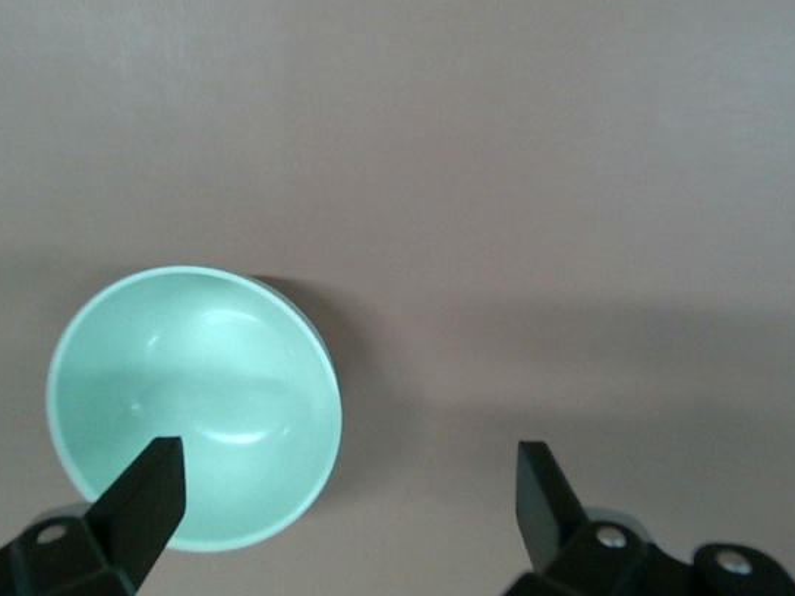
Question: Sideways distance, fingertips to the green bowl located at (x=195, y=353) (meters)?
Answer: left by 0.095

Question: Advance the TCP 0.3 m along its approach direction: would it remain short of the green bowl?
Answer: No

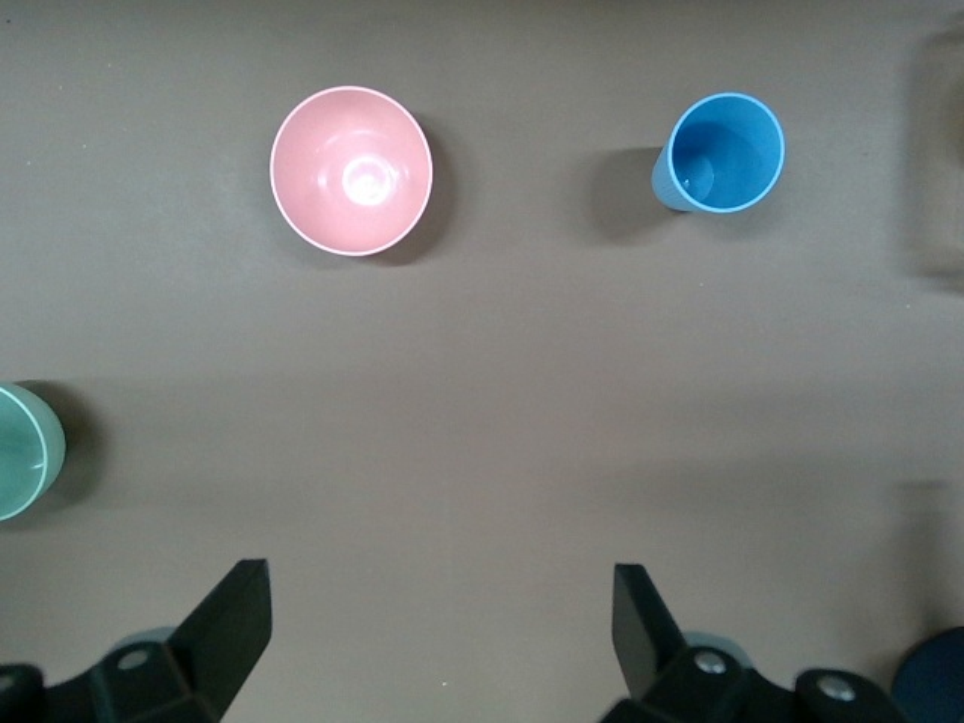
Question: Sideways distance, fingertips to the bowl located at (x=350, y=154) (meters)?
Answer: left by 0.106

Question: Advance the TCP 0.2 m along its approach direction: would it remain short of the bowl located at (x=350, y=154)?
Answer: Yes

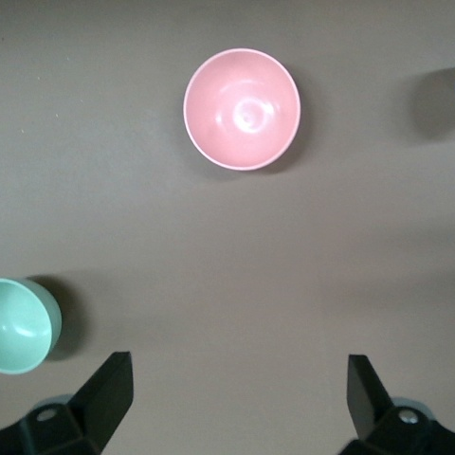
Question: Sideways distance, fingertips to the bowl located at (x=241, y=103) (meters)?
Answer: left by 0.020

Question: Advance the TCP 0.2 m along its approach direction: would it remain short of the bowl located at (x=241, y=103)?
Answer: Yes

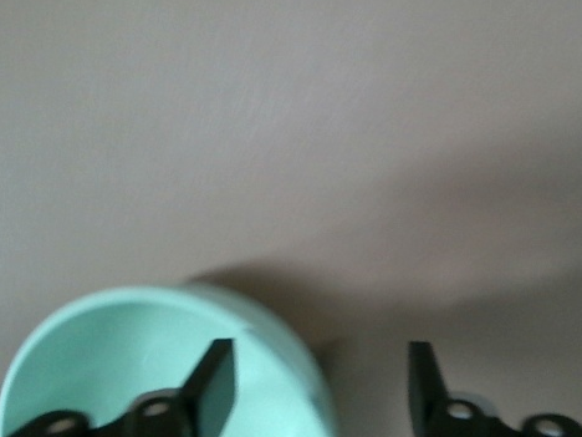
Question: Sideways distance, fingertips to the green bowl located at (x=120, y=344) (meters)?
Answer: left by 0.094

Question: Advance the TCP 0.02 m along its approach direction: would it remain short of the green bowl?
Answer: Yes

